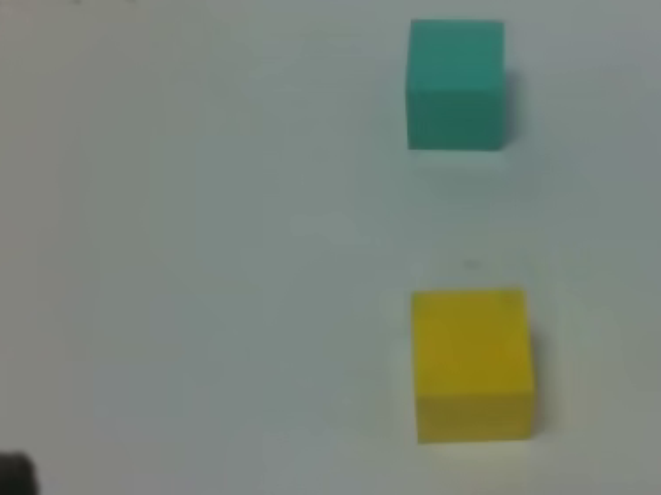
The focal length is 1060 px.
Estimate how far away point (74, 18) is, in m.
0.522
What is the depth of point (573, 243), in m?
0.423
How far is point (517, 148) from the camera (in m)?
0.456
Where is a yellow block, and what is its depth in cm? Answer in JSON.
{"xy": [473, 362], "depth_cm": 35.5}
